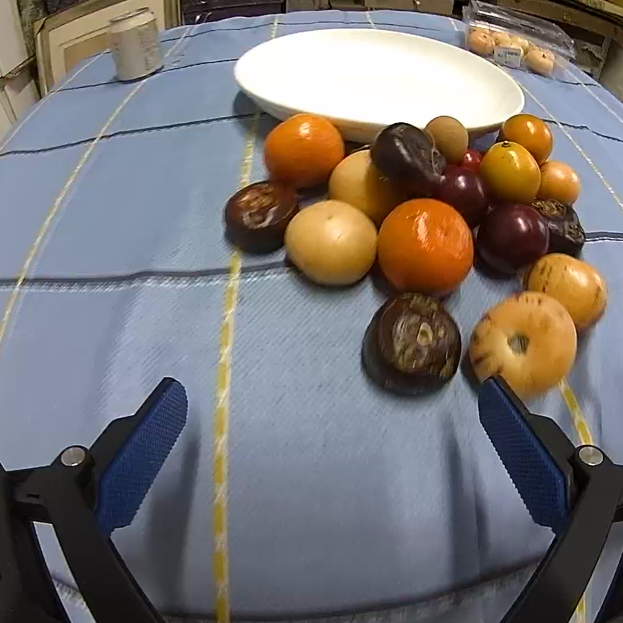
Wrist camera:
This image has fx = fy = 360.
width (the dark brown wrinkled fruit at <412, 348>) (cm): 4
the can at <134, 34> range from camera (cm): 31
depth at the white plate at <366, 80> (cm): 32
